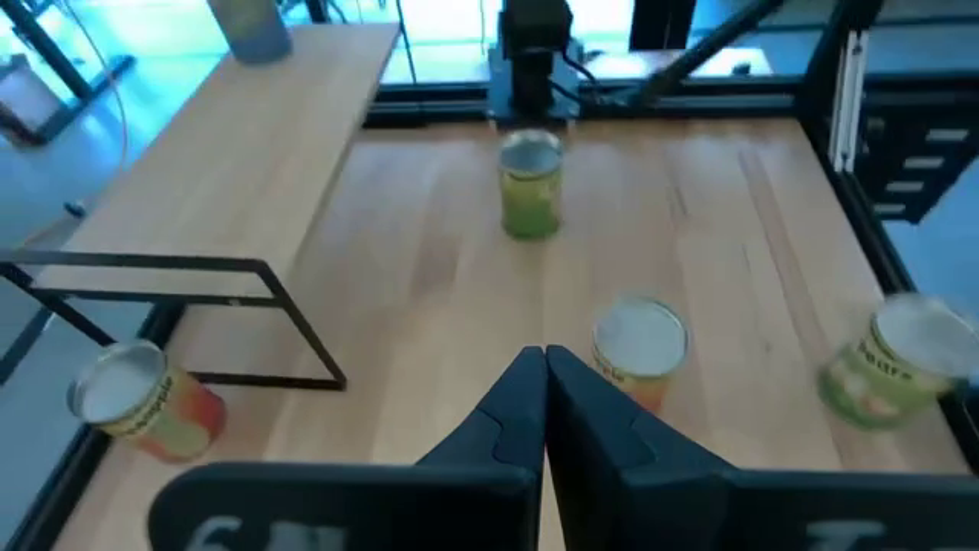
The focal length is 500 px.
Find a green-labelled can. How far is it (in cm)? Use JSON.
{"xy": [912, 357], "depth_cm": 33.1}
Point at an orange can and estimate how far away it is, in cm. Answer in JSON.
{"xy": [138, 397], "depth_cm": 36.0}
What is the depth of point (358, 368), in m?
0.47
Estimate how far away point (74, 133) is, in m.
2.26
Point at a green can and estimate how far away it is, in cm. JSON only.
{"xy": [531, 152], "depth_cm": 50.8}
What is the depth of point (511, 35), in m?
0.61
